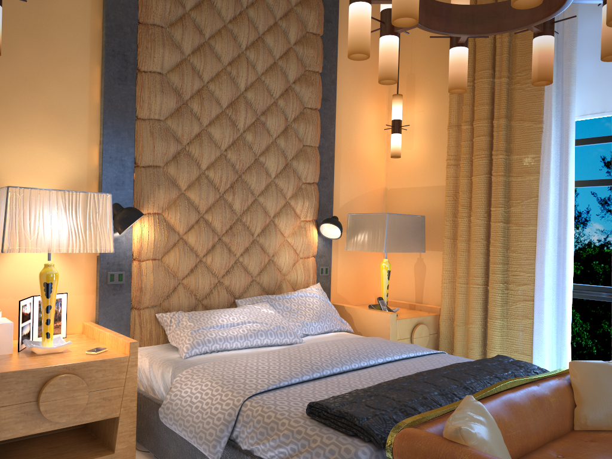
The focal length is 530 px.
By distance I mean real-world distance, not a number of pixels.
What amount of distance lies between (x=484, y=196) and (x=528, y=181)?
1.04 ft

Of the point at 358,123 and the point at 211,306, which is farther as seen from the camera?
the point at 358,123

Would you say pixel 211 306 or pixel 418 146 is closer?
pixel 211 306

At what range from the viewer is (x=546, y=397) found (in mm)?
2344

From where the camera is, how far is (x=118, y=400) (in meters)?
2.58

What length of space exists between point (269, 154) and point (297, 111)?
0.44m

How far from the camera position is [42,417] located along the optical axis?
2356 millimetres

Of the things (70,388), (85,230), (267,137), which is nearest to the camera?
(70,388)

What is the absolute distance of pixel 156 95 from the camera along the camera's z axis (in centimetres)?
328

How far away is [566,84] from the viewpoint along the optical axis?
3549 millimetres

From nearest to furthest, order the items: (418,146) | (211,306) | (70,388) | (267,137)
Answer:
(70,388)
(211,306)
(267,137)
(418,146)

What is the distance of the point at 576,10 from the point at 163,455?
375 cm

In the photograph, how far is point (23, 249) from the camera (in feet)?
7.84

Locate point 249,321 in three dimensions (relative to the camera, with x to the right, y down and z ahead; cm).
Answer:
(-36, 51, 334)

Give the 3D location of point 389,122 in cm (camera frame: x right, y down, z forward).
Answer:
(77, -108, 484)

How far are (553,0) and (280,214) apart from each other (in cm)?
235

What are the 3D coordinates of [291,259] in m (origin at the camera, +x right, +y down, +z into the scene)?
(-0.11, 0.14, 4.04)

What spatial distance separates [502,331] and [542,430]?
63.7 inches

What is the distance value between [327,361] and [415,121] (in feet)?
8.70

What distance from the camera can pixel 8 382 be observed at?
2.26 meters

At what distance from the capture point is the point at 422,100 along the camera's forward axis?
457 centimetres

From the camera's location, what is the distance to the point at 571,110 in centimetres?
354
